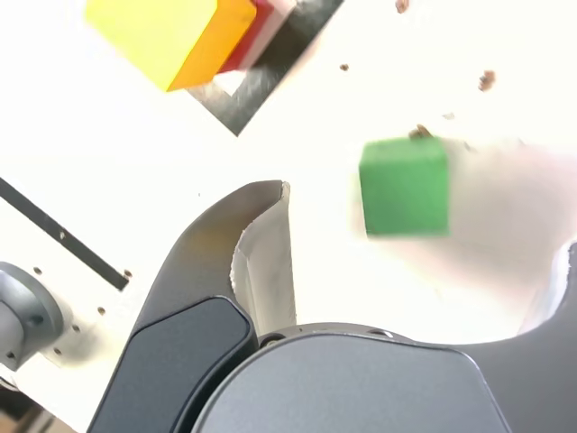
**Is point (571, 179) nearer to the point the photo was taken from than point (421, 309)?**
Yes.

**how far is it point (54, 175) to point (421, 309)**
Around 29.2 cm.

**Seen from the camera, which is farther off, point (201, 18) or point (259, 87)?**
Point (259, 87), it's more distant.

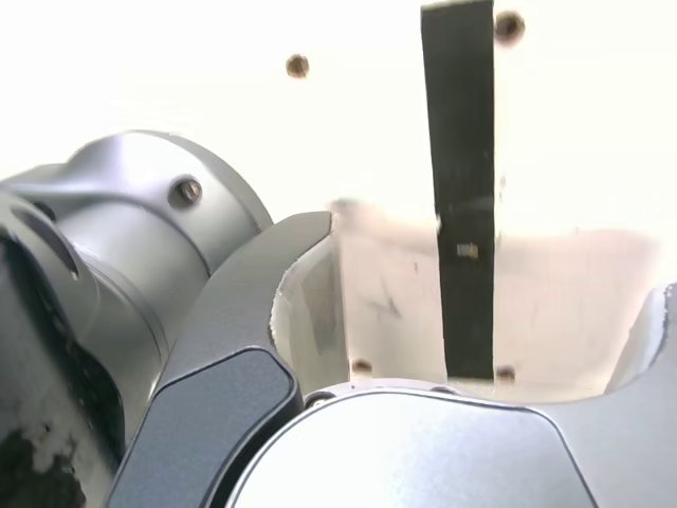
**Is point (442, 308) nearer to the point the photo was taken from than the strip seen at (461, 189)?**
No.

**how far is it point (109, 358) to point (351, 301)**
Around 9.6 cm.

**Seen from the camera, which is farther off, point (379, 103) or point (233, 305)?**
Point (379, 103), it's more distant.

